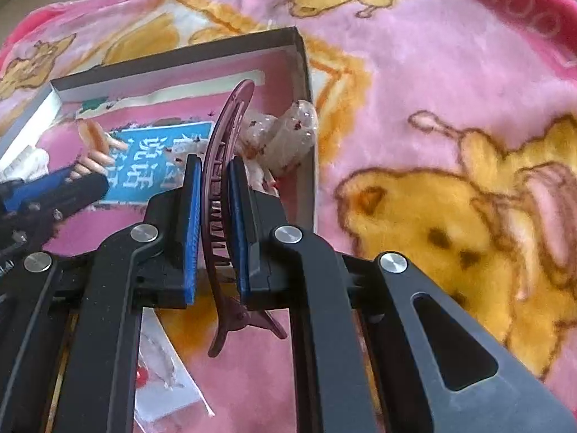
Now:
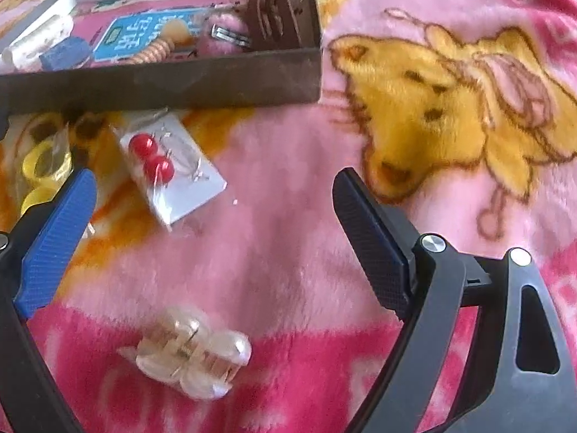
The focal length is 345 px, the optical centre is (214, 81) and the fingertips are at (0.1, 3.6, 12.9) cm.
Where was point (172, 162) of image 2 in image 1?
[147, 368]
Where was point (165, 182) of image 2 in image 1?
[140, 385]
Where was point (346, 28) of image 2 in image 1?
[360, 158]
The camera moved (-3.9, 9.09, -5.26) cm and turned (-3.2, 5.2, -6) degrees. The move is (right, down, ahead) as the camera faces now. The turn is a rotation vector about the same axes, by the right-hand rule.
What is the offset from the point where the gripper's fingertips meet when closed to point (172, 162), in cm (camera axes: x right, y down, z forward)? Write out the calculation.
Same point in image 1: (147, 368)
Lens distortion: too large to triangulate
Estimated depth: about 19.0 cm
Right of the camera: about -2.4 cm
Down from the camera: about 4.6 cm
From the fingertips = (right, down, depth) - fingertips = (-2.4, 4.6, 19.0) - (0.1, 3.6, 12.9) = (-2.5, 1.0, 6.1) cm
Between the fingers? no
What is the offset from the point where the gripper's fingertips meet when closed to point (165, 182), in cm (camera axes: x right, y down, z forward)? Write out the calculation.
Same point in image 1: (140, 385)
Lens distortion: too large to triangulate
Estimated depth: about 17.9 cm
Right of the camera: about -2.7 cm
Down from the camera: about 5.4 cm
From the fingertips = (right, down, depth) - fingertips = (-2.7, 5.4, 17.9) - (0.1, 3.6, 12.9) = (-2.8, 1.8, 5.0) cm
Between the fingers? no
